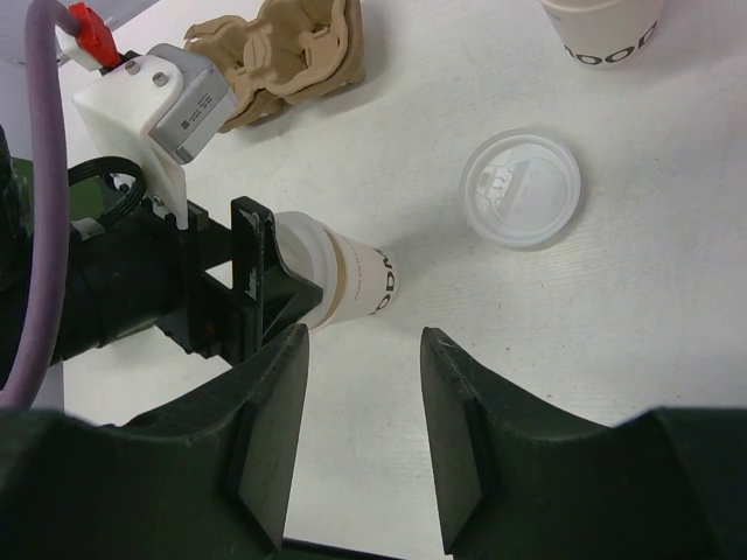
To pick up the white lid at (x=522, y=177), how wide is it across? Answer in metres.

0.090 metres

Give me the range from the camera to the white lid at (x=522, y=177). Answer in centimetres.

36.8 centimetres

